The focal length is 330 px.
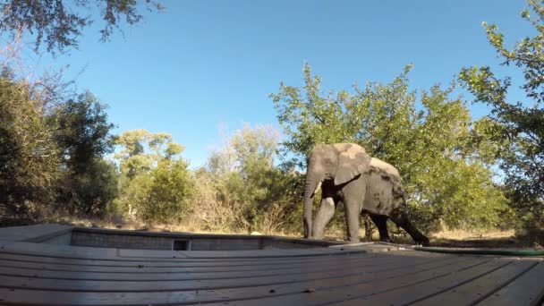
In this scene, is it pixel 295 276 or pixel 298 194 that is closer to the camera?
pixel 295 276

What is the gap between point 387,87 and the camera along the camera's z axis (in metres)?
12.2

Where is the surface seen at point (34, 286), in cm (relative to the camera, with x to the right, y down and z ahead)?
(-99, 56, 138)

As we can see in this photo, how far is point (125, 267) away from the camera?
6.77 ft

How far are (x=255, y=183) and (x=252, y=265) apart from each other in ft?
41.1

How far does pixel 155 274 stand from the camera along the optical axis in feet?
6.38

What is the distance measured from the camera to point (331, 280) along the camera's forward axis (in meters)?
2.14

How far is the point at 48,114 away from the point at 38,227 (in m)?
7.67

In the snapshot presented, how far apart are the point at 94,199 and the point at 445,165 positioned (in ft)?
51.3

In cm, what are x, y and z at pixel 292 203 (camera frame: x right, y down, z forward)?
(87, 218, 1425)

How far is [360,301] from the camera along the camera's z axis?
1.54m

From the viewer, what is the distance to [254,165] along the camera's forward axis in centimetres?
1555

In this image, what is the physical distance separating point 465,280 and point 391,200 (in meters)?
7.62

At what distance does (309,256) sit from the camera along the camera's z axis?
3600 millimetres

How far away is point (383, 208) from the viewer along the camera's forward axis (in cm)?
952

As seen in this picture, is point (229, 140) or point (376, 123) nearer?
point (376, 123)

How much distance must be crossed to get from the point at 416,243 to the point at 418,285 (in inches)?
373

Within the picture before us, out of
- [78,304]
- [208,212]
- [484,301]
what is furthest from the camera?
[208,212]

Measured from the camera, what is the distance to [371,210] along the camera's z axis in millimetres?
9453

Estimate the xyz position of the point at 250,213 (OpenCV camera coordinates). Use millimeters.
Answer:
(-979, 2696, 14742)

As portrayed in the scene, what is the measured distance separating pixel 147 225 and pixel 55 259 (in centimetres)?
1338

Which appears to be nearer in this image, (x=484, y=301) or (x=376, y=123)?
(x=484, y=301)

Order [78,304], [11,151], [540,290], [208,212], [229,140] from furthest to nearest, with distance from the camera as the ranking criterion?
[229,140], [208,212], [11,151], [540,290], [78,304]
